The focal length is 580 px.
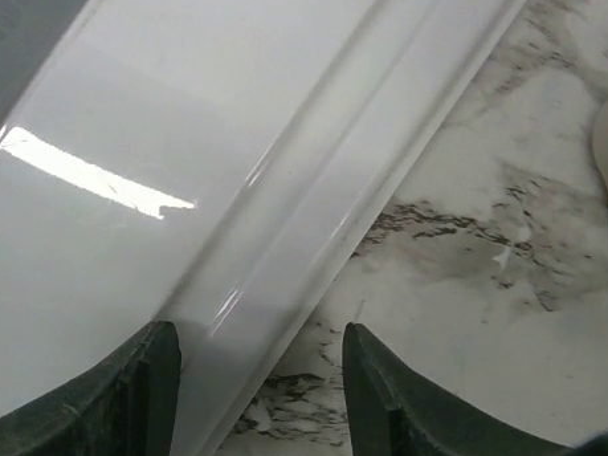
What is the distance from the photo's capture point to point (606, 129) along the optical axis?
6.44 inches

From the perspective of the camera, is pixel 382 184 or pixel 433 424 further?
pixel 382 184

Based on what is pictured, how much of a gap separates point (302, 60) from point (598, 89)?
91 mm

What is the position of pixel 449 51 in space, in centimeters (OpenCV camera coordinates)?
(4.2, -5.1, 17.0)

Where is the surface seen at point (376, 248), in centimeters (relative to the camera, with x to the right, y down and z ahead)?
(2.1, 0.6, 16.9)

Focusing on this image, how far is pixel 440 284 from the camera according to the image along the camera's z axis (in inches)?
6.76

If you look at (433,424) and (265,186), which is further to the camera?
(265,186)

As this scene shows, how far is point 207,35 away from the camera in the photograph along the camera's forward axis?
156mm

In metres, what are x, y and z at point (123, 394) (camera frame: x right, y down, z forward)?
(-0.031, 0.028, 0.095)

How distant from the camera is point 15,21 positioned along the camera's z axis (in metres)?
0.147

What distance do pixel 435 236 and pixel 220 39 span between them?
0.270ft

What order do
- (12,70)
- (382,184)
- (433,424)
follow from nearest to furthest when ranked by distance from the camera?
1. (433,424)
2. (12,70)
3. (382,184)

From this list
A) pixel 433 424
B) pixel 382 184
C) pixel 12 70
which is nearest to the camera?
pixel 433 424

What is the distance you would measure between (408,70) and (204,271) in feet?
0.266

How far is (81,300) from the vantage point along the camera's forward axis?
0.493 feet

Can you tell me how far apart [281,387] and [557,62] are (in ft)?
0.415

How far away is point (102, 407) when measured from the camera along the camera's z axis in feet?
0.286

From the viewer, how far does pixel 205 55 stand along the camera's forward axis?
0.511ft

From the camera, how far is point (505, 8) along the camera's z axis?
0.570 ft

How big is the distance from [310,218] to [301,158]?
0.055 ft

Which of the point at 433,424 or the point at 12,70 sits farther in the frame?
the point at 12,70

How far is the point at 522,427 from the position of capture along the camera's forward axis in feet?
0.575

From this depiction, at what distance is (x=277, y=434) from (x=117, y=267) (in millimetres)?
66
